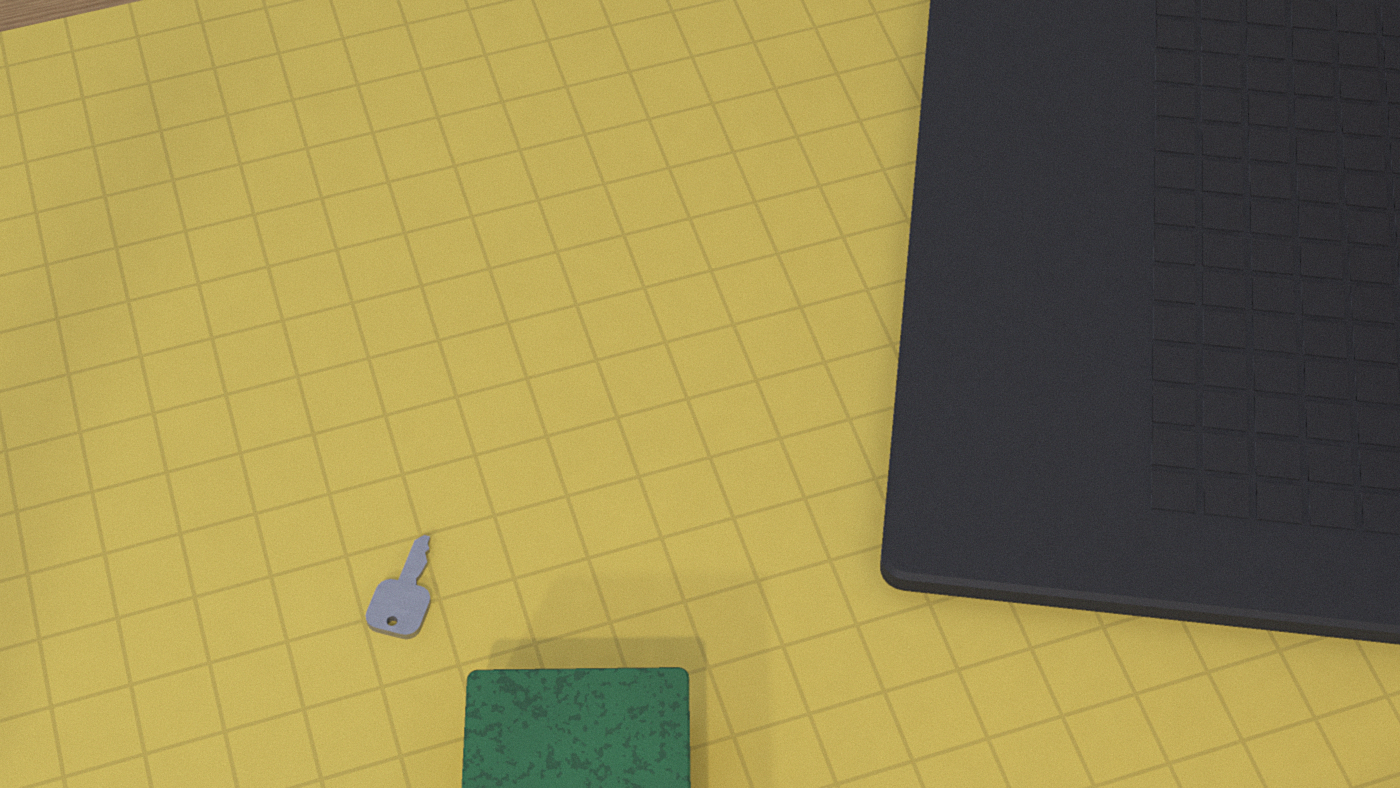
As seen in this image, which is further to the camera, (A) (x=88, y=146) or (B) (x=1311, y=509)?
(A) (x=88, y=146)

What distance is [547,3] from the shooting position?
96.6 centimetres

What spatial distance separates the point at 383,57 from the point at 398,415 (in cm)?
18.4

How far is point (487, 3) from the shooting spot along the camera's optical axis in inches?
38.03

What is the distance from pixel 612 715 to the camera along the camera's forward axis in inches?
28.95

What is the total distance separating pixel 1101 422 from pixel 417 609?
10.28 inches

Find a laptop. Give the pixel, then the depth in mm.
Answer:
(1155, 313), 857 mm

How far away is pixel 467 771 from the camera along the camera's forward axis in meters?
0.724

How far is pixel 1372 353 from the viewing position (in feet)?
2.779

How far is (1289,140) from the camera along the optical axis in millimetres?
908

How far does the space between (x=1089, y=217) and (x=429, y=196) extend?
0.871 ft

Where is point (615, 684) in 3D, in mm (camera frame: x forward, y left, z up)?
(742, 28, -97)

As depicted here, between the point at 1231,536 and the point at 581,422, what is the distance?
243 mm

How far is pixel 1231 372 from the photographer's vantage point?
0.842 meters

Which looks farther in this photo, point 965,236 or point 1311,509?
point 965,236

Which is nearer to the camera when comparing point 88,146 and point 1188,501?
point 1188,501

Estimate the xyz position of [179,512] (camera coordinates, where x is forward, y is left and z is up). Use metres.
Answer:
(0.821, 0.192, -0.044)

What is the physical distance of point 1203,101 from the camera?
36.16 inches
